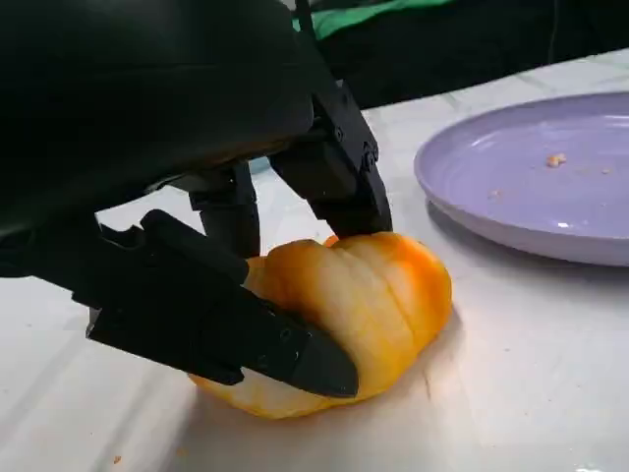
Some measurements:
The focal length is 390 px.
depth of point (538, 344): 14 centimetres
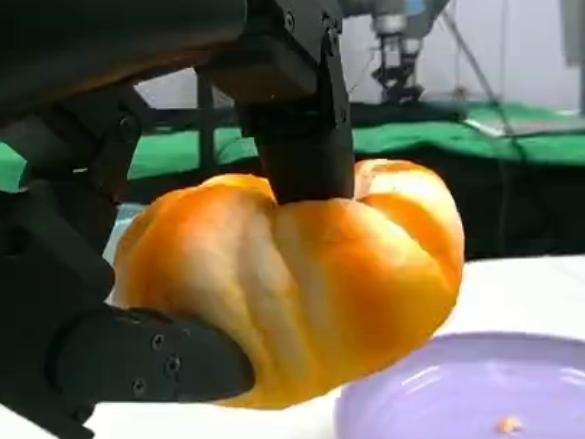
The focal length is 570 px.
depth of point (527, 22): 207 centimetres
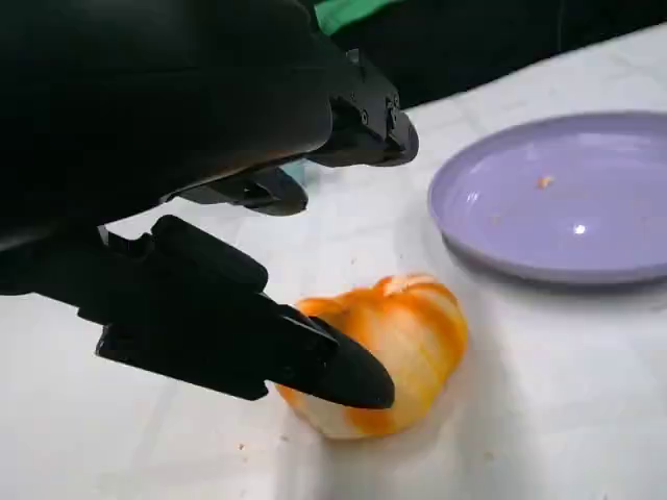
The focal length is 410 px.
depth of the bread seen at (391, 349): 18 centimetres
